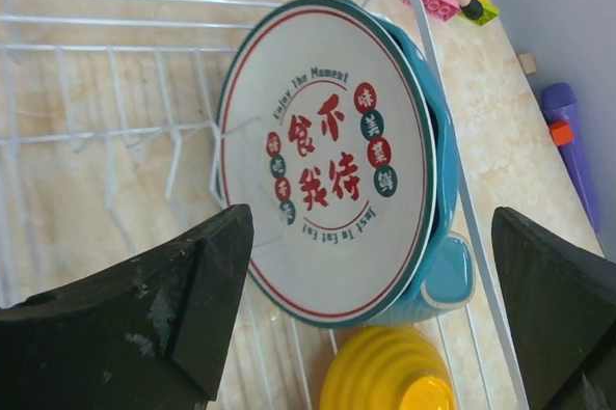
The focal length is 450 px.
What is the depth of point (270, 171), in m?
0.324
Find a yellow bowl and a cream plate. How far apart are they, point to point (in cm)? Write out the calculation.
Yellow bowl: at (387, 373), depth: about 33.0 cm
Cream plate: at (323, 116), depth: about 28.4 cm
Difference in the image plane: about 19.0 cm
Depth difference = 33.0 - 28.4 = 4.6 cm
Total distance = sqrt(difference in the image plane^2 + depth difference^2) = sqrt(19.0^2 + 4.6^2) = 19.5 cm
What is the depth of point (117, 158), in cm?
31.9
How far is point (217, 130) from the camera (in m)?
0.336
